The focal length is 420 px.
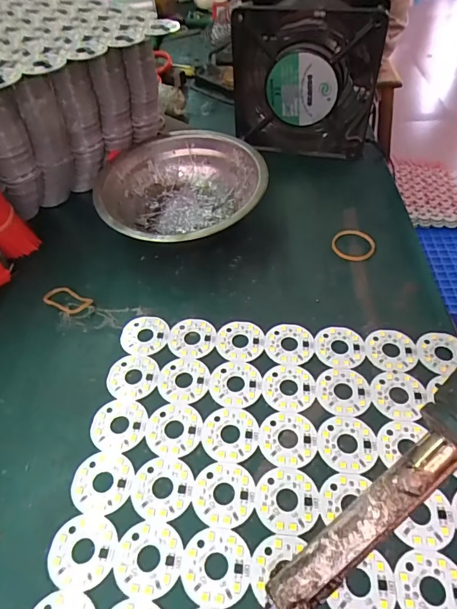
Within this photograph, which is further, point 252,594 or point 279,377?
point 279,377

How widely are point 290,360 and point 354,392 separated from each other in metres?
0.04

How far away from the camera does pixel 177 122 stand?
435 millimetres

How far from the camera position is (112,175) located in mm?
336

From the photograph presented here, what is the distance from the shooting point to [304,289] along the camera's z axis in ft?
0.97

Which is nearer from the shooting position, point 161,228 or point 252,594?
point 252,594

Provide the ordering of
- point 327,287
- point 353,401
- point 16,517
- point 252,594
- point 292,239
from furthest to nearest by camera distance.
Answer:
1. point 292,239
2. point 327,287
3. point 353,401
4. point 16,517
5. point 252,594

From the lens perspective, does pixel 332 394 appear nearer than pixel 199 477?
No

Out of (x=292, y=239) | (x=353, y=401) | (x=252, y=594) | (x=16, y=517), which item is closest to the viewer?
(x=252, y=594)

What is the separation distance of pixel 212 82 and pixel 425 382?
1.370ft

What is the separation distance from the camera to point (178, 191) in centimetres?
36.7

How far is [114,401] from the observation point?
9.60 inches

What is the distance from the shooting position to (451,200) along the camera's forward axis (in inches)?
41.92

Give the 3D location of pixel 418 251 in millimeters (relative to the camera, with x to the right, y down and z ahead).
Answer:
(141, -39, 315)

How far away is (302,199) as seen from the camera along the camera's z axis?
369 millimetres

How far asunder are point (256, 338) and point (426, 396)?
103 mm

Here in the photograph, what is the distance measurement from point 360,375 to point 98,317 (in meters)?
0.17

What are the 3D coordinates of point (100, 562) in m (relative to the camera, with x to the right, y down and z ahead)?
(-0.058, 0.116, 0.191)

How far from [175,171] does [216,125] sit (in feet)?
0.46

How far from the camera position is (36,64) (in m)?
0.27

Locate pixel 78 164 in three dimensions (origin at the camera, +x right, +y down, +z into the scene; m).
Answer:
(-0.130, -0.121, 0.368)

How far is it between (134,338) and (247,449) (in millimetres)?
102

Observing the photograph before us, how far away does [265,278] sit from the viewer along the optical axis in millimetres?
305
